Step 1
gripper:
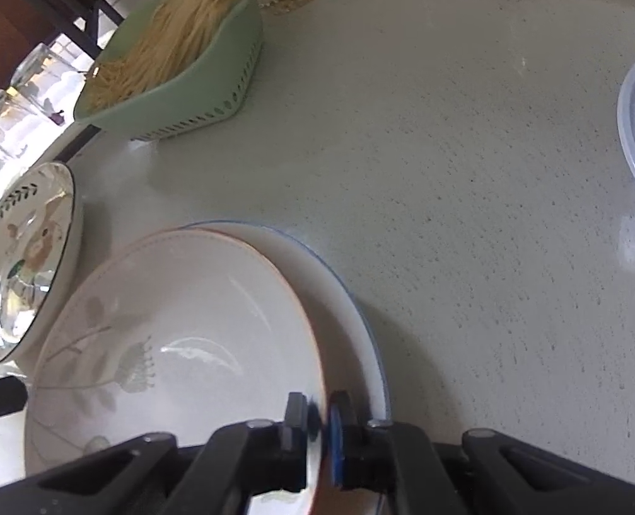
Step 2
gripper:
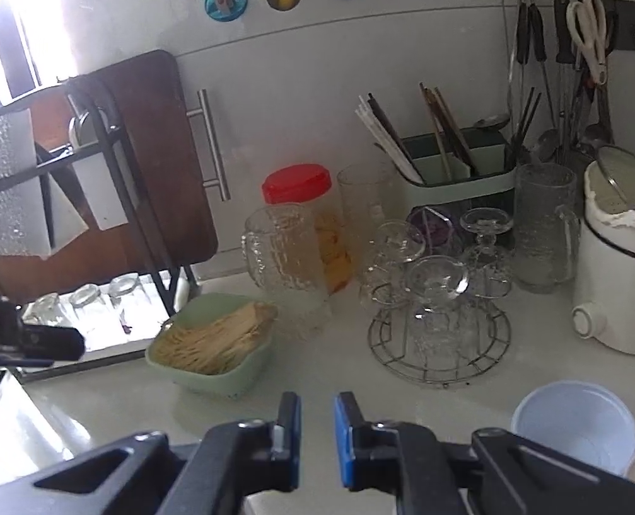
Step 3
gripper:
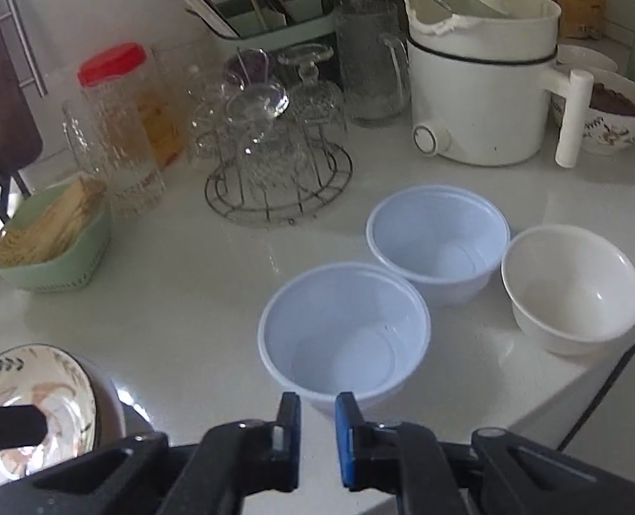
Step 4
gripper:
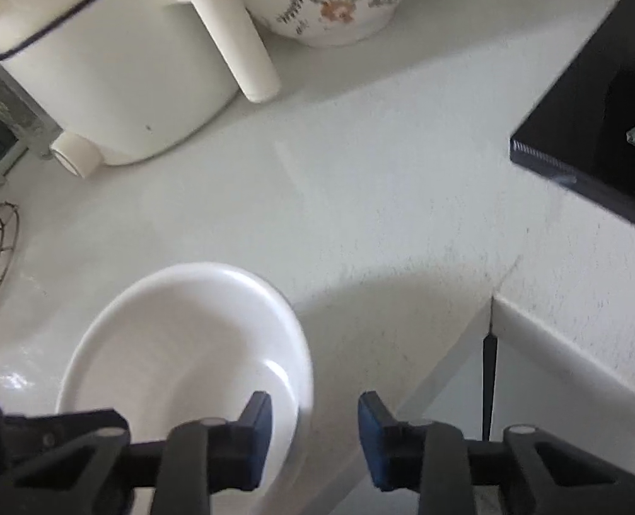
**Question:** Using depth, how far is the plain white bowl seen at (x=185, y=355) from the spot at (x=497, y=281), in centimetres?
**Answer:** 14.2 centimeters

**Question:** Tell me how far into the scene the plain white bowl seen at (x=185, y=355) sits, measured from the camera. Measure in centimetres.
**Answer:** 20.1 centimeters

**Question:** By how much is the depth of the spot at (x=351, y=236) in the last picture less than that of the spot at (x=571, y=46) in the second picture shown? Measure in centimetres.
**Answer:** 26.0 centimeters

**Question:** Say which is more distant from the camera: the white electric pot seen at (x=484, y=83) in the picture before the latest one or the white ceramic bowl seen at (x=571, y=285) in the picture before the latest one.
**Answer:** the white electric pot

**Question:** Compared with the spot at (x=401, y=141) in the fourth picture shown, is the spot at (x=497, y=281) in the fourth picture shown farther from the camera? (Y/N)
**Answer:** N

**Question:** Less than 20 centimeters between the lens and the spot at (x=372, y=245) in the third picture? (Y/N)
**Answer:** N

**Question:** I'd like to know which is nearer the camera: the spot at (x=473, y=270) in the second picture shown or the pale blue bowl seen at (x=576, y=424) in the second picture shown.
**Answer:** the pale blue bowl seen at (x=576, y=424) in the second picture shown

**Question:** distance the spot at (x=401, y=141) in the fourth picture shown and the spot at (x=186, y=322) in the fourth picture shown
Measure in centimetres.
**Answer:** 15.0 centimeters

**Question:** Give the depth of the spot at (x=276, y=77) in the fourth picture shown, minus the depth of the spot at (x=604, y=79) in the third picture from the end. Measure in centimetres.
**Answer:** -22.6 centimeters

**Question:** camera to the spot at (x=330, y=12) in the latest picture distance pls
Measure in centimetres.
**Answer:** 28.1 centimeters

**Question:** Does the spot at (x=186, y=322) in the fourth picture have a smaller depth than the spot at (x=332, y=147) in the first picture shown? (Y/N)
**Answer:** Y

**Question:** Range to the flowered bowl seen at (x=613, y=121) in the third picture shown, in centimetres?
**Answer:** 43.3 centimeters

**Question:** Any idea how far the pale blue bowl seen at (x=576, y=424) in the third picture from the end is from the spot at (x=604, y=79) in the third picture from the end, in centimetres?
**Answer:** 44.3 centimeters

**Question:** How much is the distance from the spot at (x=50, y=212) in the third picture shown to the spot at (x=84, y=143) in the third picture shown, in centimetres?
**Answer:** 9.1 centimeters

